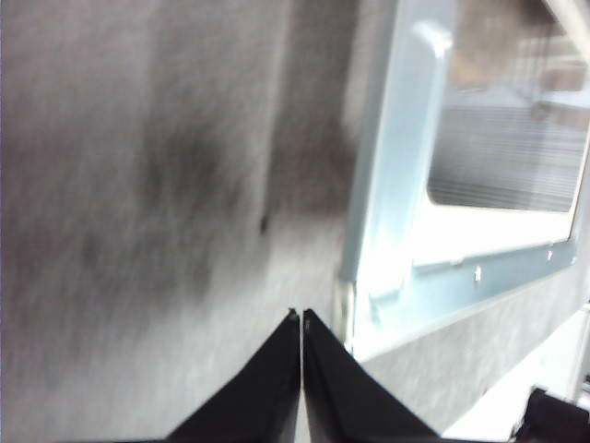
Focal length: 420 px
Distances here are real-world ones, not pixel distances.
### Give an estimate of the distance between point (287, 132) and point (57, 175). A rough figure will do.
approx. 71 mm

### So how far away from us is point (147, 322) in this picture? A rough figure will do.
approx. 117 mm

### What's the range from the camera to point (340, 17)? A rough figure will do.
approx. 148 mm

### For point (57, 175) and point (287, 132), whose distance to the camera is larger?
point (287, 132)

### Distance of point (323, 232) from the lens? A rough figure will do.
approx. 164 mm

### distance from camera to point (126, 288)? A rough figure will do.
approx. 110 mm

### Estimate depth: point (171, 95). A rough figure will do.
approx. 109 mm

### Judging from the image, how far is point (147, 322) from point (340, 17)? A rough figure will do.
approx. 119 mm

